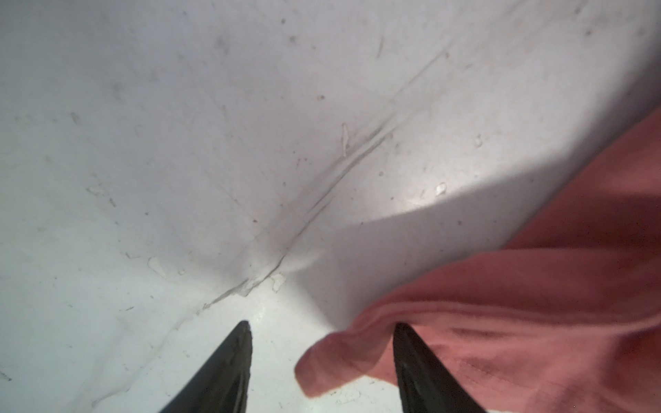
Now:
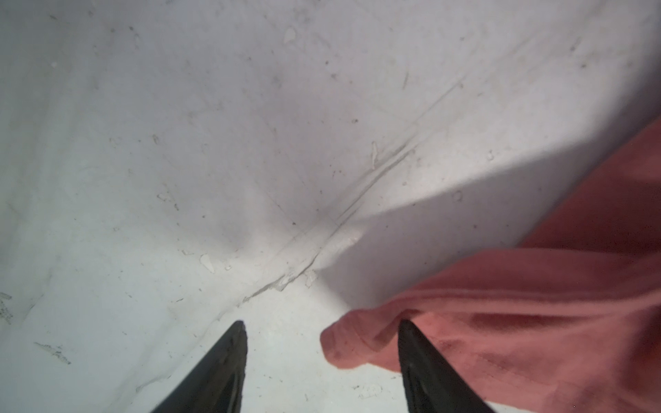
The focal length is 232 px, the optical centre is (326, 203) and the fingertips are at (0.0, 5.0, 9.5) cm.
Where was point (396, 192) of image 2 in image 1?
[372, 184]
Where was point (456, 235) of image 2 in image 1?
[438, 233]
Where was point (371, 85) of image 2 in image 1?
[339, 52]
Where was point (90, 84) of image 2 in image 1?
out of view
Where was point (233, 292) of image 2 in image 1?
[191, 298]
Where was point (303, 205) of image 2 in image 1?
[265, 199]
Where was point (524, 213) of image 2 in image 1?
[513, 208]
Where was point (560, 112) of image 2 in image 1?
[560, 89]
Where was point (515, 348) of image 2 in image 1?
[499, 351]
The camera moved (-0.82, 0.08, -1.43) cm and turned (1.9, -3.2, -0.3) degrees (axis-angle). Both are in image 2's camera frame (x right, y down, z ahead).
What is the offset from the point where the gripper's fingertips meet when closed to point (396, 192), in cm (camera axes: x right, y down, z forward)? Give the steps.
Match in image 1: (372, 184)
Lens distortion: small, but non-square pixels can throw off triangulation
Depth by eye ≈ 9.6 cm
Right of the camera = (x - centre x) · depth / focal length = (396 - 326) · 9.6 / 232 = 2.9 cm
Down from the camera = (y - centre y) · depth / focal length = (192 - 203) · 9.6 / 232 = -0.5 cm
From the fingertips = (right, down, depth) - fingertips = (2.9, -0.5, 9.6) - (0.0, 5.0, 9.5) = (2.9, -5.5, 0.1) cm
Would the fingertips close on that exact spot? no
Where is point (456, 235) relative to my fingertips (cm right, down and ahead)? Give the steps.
Match in image 1: (438, 233)
Lens distortion: small
Corrected for the turn = (438, 233) rotated by (-1.9, 3.2, 0.3) degrees = (455, 243)
Disparity in y = 243 - 235 = 8 px, too small to triangulate
Depth by eye ≈ 10.0 cm
Right of the camera = (x - centre x) · depth / focal length = (456 - 326) · 10.0 / 232 = 5.6 cm
Down from the camera = (y - centre y) · depth / focal length = (235 - 203) · 10.0 / 232 = 1.4 cm
From the fingertips = (right, down, depth) - fingertips = (5.6, 1.4, 10.0) - (0.0, 5.0, 9.5) = (5.6, -3.6, 0.5) cm
Would the fingertips close on that exact spot? no
